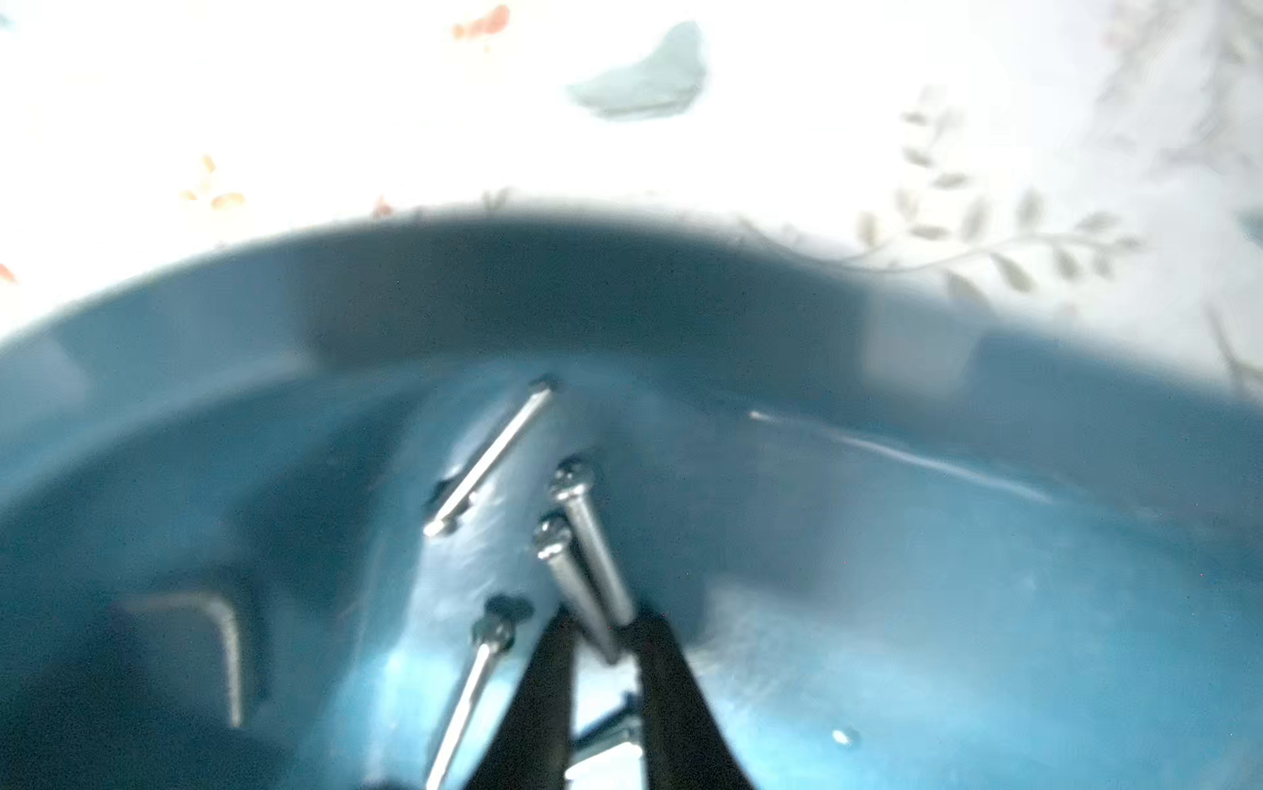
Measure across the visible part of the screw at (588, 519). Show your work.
True size ≈ 3.5 cm
Endpoints: (562, 464), (635, 617)
Size in pixels = √((635 − 562)² + (617 − 464)²) = 170 px
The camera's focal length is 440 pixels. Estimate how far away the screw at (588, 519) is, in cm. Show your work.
Distance = focal length × true size / size in pixels = 440 × 3.5 / 170 = 9.1 cm
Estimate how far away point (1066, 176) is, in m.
0.080
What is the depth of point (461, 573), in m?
0.093
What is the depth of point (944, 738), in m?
0.104
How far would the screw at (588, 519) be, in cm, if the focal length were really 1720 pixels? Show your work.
Distance = focal length × true size / size in pixels = 1720 × 3.5 / 170 = 35.4 cm
